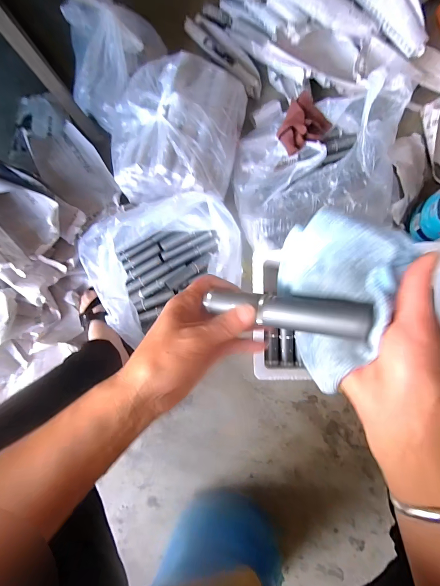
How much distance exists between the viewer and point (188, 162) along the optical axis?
63.8 cm

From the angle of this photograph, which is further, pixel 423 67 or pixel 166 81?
pixel 423 67

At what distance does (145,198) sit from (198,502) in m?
0.68

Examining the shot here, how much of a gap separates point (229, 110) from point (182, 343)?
2.135ft

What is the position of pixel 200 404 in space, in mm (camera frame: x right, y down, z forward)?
(-45, 256, 688)

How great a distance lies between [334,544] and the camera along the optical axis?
62.7 cm

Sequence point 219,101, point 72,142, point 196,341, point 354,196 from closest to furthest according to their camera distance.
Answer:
point 196,341
point 354,196
point 219,101
point 72,142

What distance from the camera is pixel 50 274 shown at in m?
0.69

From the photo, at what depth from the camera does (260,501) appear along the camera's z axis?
0.64 m

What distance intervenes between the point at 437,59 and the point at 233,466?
3.432 ft

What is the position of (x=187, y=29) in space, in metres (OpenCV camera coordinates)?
(-0.084, -0.687, 0.781)

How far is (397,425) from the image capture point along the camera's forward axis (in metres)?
0.20

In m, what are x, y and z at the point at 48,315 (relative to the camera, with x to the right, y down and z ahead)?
(-0.404, 0.054, 0.706)

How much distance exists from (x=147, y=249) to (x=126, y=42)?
457mm

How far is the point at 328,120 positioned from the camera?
0.67 metres

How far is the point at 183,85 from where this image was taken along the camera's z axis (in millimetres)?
637

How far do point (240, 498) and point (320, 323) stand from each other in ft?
1.87

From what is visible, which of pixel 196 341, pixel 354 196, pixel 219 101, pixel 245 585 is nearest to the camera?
pixel 196 341

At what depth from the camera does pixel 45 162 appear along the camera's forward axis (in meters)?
0.73

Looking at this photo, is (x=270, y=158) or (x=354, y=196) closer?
(x=354, y=196)

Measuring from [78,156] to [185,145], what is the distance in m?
0.32

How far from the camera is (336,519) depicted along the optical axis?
0.63 meters

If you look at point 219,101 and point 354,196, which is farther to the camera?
point 219,101
